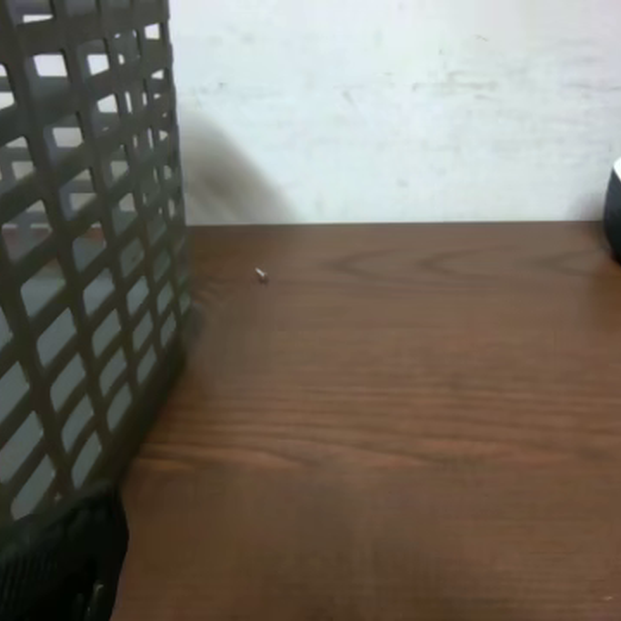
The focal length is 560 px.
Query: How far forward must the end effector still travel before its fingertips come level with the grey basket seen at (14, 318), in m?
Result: 0.093 meters ahead.
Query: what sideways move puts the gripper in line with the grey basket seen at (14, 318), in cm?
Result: About 12.5 centimeters left.
